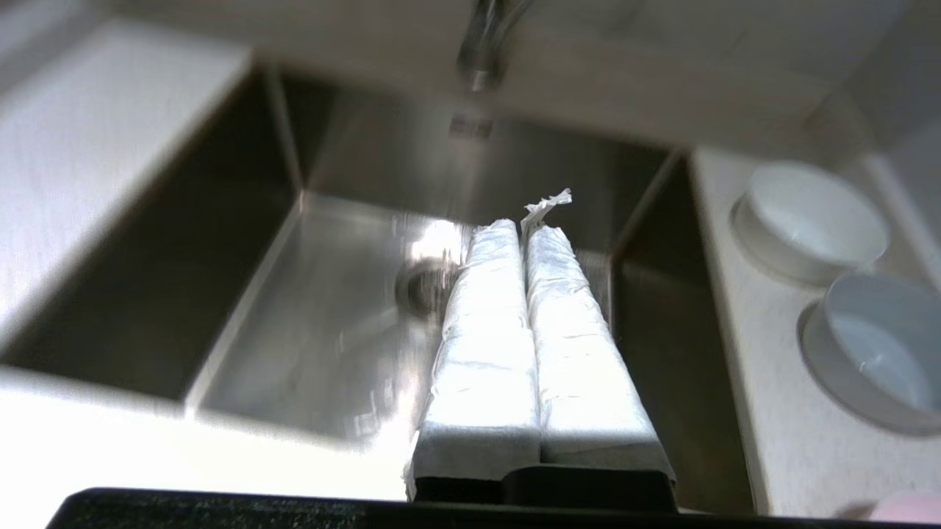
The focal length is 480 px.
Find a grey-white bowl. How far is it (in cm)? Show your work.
Location: (870, 336)
Edges: (871, 275), (871, 420)
Apparent size = 420 − 275 = 145 px
Actual size ≈ 11.2 cm
Distance = focal length × actual size ÷ apparent size = 480 × 11.2 ÷ 145 = 37.1 cm
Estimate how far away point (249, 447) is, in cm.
28.3
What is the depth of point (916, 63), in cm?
46.3
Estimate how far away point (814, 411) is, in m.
0.339
